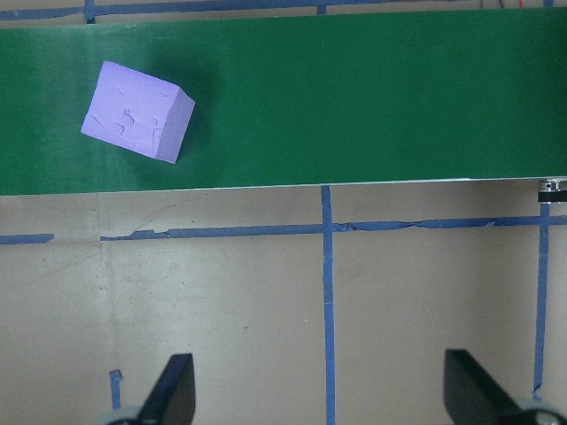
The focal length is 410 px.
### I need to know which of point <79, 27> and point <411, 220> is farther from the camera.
point <411, 220>

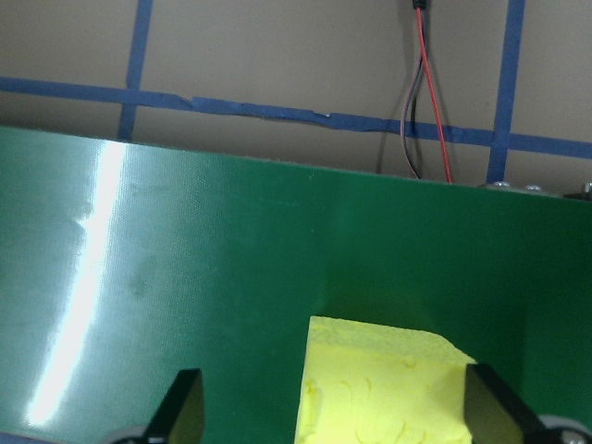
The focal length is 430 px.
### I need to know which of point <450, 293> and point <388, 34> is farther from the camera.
point <388, 34>

